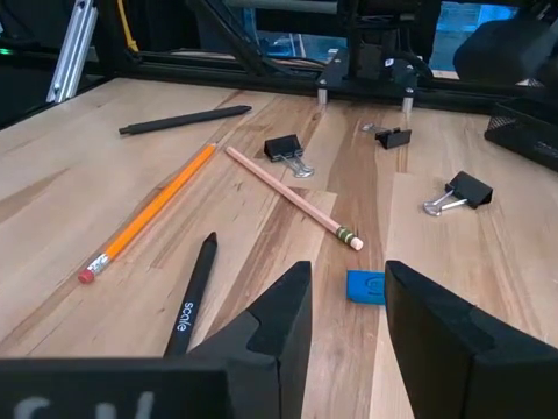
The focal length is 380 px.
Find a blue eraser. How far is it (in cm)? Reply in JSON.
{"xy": [365, 283], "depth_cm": 22.1}
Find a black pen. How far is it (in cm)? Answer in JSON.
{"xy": [198, 289], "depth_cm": 21.4}
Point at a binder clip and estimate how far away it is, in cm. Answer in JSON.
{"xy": [283, 150], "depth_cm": 35.0}
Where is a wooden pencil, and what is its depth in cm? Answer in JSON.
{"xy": [342, 233], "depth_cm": 25.9}
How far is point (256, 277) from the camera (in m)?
0.23
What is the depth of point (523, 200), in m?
0.31
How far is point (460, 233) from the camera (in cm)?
27.1
